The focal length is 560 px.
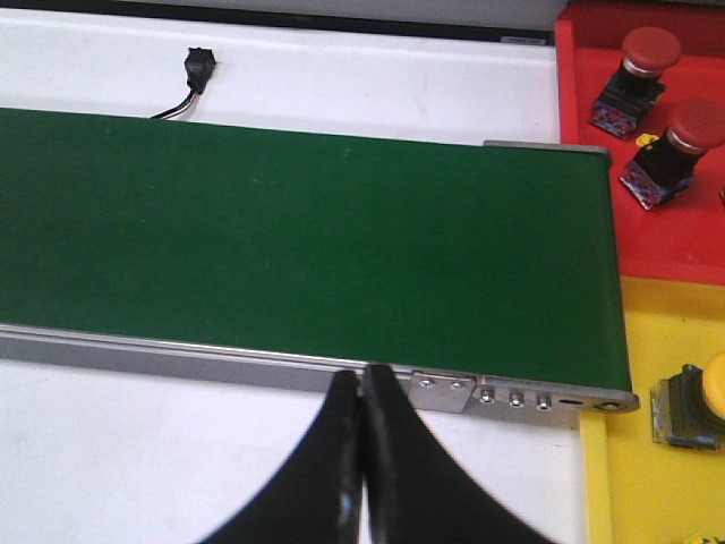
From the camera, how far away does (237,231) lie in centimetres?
33.0

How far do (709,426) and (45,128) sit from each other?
43.4cm

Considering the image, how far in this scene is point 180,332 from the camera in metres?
0.301

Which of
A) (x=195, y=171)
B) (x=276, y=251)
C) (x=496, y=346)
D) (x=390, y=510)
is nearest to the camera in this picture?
(x=390, y=510)

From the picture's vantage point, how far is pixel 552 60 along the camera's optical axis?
1.588 feet

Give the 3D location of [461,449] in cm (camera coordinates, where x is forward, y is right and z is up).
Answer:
(33.5, 6.1, -11.4)

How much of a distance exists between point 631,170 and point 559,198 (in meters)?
0.107

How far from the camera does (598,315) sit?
299 millimetres

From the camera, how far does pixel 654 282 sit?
35.2 cm

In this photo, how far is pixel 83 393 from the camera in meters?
0.358

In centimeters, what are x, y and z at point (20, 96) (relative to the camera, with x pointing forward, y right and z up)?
(48.2, -28.9, 13.9)

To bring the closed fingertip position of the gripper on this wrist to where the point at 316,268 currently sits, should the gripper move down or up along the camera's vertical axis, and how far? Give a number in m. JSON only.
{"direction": "up", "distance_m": 0.027}

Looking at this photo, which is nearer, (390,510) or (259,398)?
(390,510)

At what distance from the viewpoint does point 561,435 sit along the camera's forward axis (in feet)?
1.105

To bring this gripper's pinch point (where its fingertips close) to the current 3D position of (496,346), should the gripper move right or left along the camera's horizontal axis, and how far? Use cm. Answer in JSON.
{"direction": "right", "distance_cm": 6.9}

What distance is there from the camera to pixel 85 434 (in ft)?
1.133

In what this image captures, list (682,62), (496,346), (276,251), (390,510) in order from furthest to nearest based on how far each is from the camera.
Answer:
(682,62)
(276,251)
(496,346)
(390,510)

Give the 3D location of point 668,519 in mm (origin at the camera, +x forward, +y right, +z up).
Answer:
(313, 173, -145)

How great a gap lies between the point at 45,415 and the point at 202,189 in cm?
17.2

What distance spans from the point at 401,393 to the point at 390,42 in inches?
17.98

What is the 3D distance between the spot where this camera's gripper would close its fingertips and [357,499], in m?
0.044

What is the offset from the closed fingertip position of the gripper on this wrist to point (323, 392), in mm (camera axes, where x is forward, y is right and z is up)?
(237, -26, -53)

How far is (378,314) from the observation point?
30.3cm

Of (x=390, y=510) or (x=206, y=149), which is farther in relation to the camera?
(x=206, y=149)

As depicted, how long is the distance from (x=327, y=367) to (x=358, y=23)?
34.8cm

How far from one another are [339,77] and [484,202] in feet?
0.697

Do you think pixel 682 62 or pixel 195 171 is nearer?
pixel 195 171
